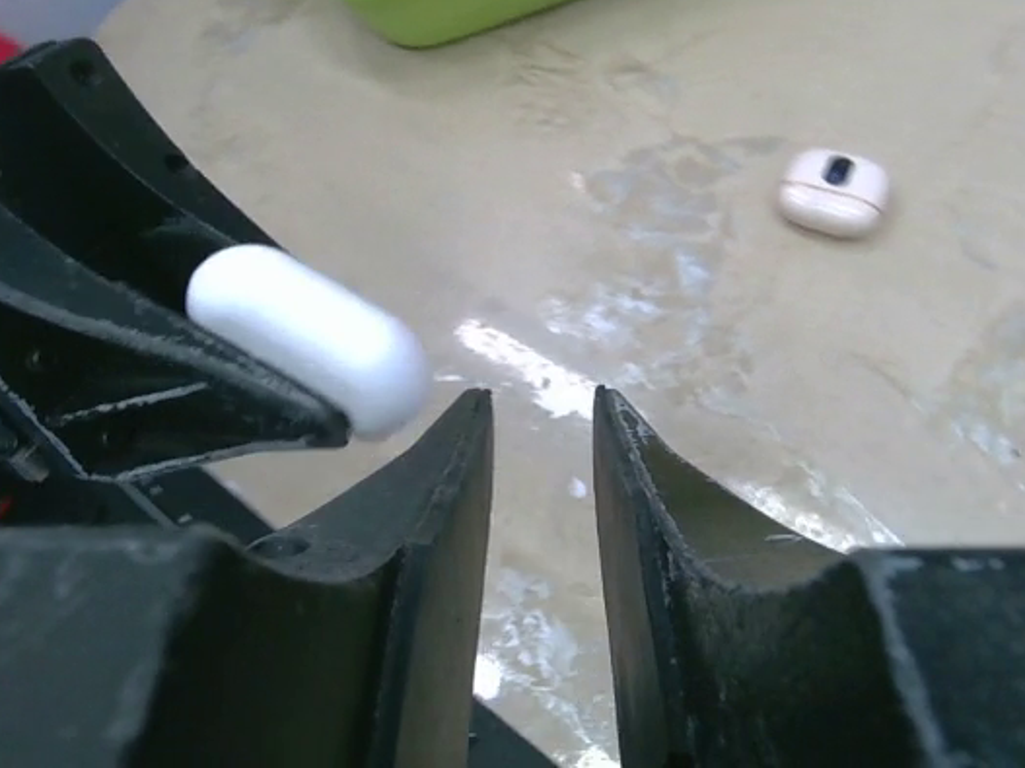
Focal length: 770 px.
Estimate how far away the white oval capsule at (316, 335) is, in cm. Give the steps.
Actual span ≈ 6.6 cm
Opposite edges: (208, 259), (421, 409)
Apparent span = √((421 - 208)² + (409 - 259)²) = 261 px
Distance = focal length × actual span / apparent span = 770 × 6.6 / 261 = 19.5 cm
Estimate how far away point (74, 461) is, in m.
0.206
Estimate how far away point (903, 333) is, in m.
0.377
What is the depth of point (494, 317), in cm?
43.8
